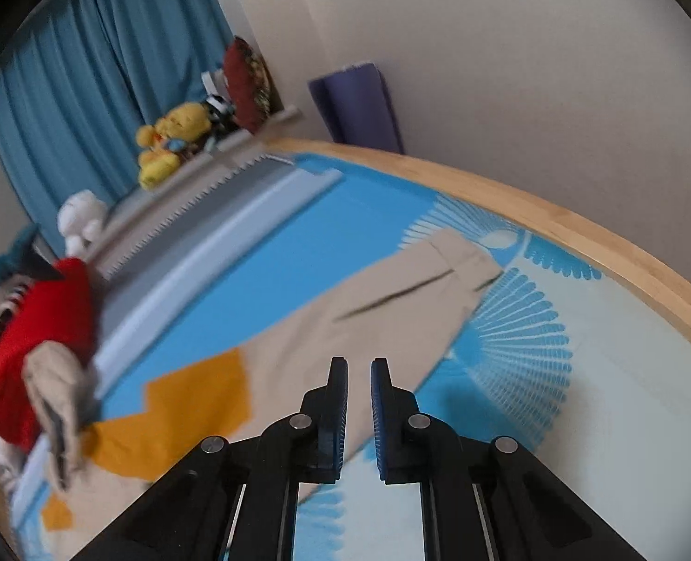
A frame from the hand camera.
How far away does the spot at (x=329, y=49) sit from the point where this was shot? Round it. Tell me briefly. The range from the camera to the spot at (x=329, y=49) is 82 centimeters.
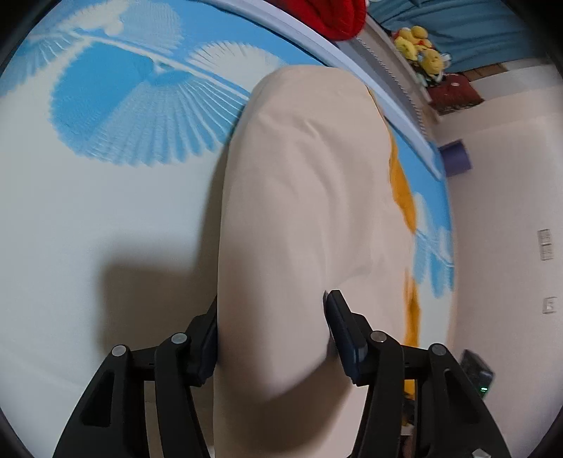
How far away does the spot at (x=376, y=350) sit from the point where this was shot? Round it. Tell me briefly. The range from the camera to the spot at (x=376, y=350) is 7 centimeters.
